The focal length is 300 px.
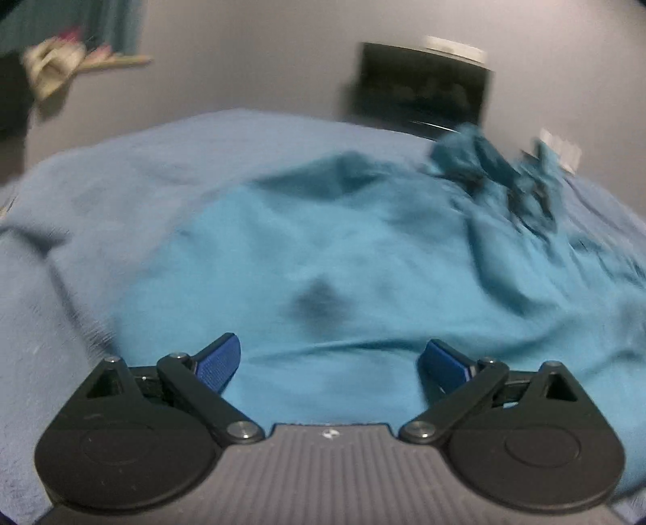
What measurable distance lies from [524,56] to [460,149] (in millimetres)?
1614

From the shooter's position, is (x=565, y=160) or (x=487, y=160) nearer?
(x=487, y=160)

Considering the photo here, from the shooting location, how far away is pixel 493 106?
1428 mm

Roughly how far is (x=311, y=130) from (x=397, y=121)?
3.505ft

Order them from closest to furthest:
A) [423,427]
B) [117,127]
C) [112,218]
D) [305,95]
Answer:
1. [423,427]
2. [112,218]
3. [117,127]
4. [305,95]

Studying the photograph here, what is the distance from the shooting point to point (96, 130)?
3.905ft

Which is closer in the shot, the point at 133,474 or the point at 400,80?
the point at 133,474

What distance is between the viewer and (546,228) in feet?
1.244

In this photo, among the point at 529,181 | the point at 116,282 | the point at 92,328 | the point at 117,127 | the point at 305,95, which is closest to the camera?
the point at 92,328

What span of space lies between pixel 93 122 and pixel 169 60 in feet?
2.232

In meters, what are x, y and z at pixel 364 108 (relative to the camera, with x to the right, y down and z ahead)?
(0.231, -0.955, 1.607)

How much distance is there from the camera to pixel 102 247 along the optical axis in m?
0.187

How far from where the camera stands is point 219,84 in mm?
1934

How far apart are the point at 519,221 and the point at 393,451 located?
1.505 ft

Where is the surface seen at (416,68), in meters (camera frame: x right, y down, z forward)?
(0.510, -1.134, 1.371)

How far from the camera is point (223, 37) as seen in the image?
67.77 inches

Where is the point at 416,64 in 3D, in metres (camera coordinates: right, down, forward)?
(0.509, -1.155, 1.356)

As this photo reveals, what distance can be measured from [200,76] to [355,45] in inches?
44.72

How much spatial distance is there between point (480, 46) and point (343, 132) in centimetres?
140.9

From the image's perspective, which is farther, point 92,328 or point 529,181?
point 529,181

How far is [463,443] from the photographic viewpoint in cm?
5.3

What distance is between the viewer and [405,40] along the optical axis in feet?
4.660

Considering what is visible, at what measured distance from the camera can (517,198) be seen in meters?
0.410
